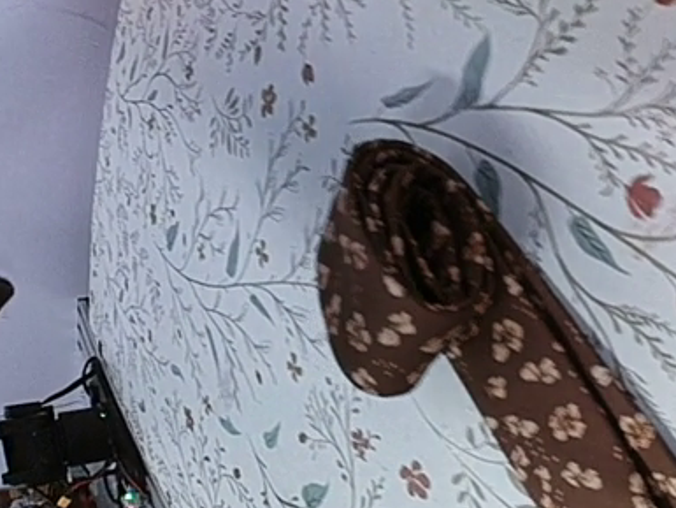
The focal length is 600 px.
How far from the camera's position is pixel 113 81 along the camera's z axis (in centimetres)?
59.4

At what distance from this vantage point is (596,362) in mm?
151

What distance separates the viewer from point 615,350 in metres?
0.150

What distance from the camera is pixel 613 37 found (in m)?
0.145

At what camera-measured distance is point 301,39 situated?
278mm

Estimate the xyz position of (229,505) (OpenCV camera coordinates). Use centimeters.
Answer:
(-7.8, 17.0, 38.3)

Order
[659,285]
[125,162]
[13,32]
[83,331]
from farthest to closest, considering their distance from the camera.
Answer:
1. [83,331]
2. [13,32]
3. [125,162]
4. [659,285]

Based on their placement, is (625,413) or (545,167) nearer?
(625,413)

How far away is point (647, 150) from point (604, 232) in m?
0.026

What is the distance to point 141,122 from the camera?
19.82 inches

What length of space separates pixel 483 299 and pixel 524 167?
44mm

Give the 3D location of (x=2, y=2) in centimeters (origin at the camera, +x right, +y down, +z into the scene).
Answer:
(-38.5, -28.1, 56.9)

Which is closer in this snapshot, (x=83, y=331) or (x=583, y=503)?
(x=583, y=503)

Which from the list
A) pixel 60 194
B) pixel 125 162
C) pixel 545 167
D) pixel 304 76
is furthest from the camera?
pixel 60 194

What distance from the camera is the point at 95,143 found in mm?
707

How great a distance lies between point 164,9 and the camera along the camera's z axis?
456mm

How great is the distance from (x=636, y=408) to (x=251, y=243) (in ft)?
0.747

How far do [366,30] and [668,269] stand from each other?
15.6 centimetres

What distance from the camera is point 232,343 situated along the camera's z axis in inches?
13.92

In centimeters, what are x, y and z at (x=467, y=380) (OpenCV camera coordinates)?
(4.3, 4.2, 19.3)

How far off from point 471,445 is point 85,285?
2.345 feet

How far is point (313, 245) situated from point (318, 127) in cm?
5.3

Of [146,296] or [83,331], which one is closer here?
[146,296]
